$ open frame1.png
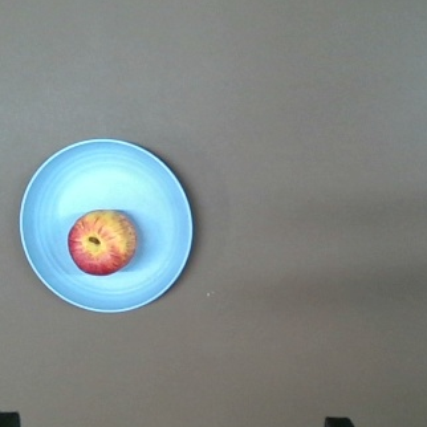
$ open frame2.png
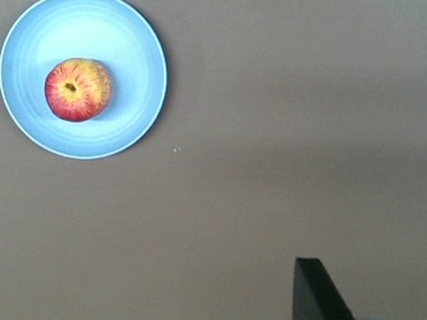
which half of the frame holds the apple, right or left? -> Left.
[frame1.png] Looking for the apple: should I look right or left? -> Left.
